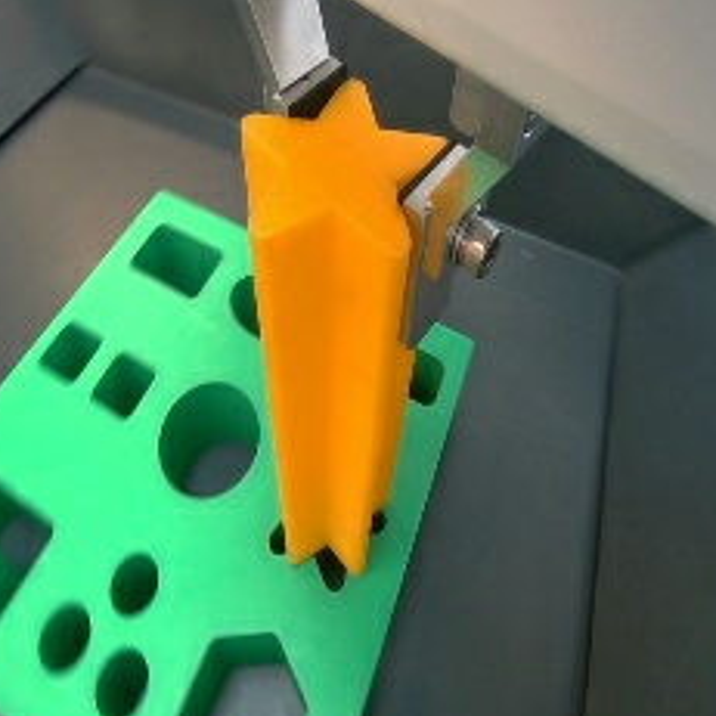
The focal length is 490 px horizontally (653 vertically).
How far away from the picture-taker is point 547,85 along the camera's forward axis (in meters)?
0.07

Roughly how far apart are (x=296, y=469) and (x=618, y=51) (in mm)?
129

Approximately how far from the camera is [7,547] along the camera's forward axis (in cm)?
26.3

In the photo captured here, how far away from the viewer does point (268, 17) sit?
0.399 feet

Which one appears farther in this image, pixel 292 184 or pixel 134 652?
pixel 134 652

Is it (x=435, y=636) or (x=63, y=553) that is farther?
(x=435, y=636)

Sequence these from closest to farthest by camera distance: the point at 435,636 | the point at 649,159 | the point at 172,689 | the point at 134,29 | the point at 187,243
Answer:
the point at 649,159
the point at 172,689
the point at 435,636
the point at 187,243
the point at 134,29

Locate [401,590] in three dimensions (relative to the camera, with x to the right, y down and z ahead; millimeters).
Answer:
(24, 98, 270)

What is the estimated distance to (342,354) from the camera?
0.14m

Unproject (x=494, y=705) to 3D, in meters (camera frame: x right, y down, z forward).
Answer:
(0.070, 0.134, 0.248)

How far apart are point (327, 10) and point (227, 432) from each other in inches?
10.04

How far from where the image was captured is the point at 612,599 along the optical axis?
26.4 cm

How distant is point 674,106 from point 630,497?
26.2 cm

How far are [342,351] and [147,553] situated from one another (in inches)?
5.67

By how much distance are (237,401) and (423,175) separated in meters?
0.18

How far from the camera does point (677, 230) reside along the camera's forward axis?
353 mm

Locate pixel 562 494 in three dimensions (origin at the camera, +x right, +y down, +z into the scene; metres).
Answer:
(0.127, 0.064, 0.303)

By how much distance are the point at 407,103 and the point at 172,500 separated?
288 millimetres

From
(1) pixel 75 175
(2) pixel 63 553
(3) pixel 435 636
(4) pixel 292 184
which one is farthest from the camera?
(1) pixel 75 175

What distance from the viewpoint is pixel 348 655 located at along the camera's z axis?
0.671ft

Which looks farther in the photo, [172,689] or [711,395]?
[711,395]

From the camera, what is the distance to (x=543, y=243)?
0.40 meters

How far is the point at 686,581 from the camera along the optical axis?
0.787ft
